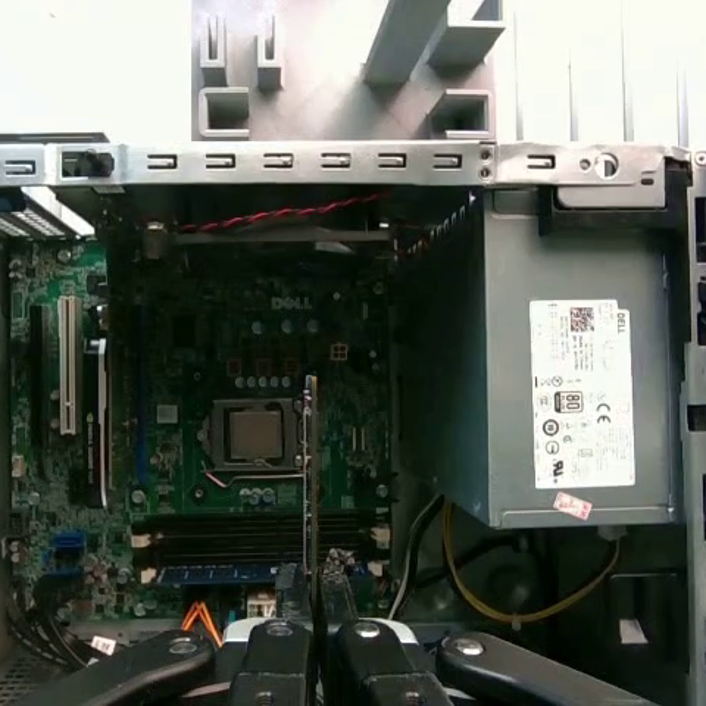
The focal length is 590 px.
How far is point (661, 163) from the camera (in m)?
0.230
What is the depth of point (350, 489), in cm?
37.8
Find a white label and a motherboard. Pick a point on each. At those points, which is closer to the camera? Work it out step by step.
White label: pixel (581, 359), depth ≈ 24.0 cm
Motherboard: pixel (163, 368), depth ≈ 37.5 cm
Comparison: 24.0 < 37.5
Answer: white label
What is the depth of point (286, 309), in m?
0.378
